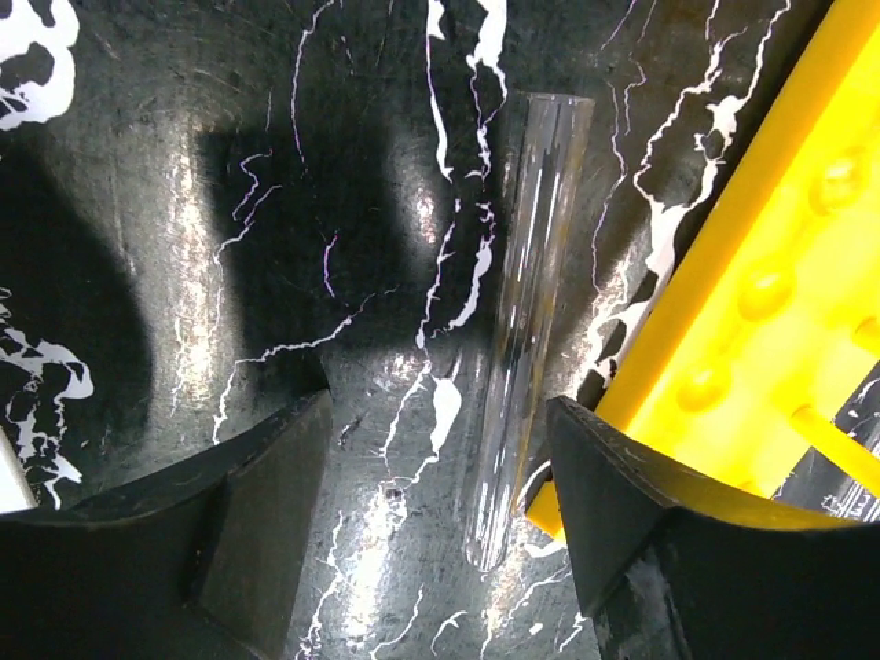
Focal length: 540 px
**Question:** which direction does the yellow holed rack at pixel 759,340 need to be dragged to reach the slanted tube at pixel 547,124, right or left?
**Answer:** left

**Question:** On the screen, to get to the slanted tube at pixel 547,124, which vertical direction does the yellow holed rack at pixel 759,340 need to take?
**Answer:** up

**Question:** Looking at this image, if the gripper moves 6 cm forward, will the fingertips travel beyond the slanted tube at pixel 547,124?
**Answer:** yep

